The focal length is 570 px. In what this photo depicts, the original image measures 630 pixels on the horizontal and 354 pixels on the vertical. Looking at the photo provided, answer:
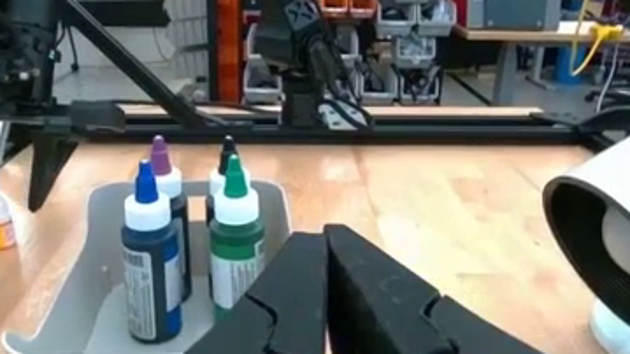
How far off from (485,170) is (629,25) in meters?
2.109

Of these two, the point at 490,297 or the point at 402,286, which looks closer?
the point at 402,286

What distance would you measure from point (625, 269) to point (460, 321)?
13.26 inches

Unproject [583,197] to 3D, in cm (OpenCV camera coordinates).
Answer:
(16.5, 1.2, 36.8)

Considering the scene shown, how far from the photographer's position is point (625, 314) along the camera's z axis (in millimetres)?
360

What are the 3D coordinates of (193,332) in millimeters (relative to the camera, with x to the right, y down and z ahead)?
(-80, 101, 373)

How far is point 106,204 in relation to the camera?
392 millimetres

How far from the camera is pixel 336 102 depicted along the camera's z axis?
0.747 m

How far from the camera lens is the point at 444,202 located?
0.583 meters

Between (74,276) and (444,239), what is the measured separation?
31.1cm

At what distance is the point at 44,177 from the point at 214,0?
84.93 inches

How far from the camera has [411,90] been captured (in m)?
2.327

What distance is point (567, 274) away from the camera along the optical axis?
0.468 m

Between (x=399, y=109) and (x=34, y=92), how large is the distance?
54.1 cm

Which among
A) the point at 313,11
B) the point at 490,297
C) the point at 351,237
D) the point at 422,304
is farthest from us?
the point at 313,11

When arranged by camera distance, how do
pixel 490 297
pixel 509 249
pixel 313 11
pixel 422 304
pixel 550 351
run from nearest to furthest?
pixel 422 304 → pixel 550 351 → pixel 490 297 → pixel 509 249 → pixel 313 11

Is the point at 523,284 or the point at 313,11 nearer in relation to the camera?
the point at 523,284

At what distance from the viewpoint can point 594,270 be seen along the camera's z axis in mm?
376

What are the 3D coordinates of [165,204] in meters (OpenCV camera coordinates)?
(-0.091, 0.016, 0.340)

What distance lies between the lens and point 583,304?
43.1cm

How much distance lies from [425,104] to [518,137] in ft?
5.336

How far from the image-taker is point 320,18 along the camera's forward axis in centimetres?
69.6

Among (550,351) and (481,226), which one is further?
(481,226)
